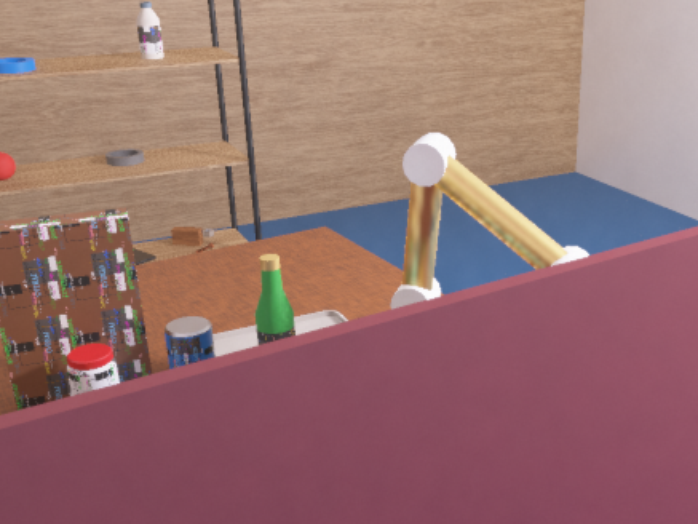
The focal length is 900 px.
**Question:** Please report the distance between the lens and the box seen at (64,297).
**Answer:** Around 1.42 m

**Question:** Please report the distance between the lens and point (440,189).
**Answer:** Around 1.38 m

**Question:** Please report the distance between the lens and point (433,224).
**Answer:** Around 1.41 m

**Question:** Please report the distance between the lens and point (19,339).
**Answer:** Around 1.43 m

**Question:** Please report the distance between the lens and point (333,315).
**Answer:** Around 1.74 m

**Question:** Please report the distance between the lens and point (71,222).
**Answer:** Around 1.39 m

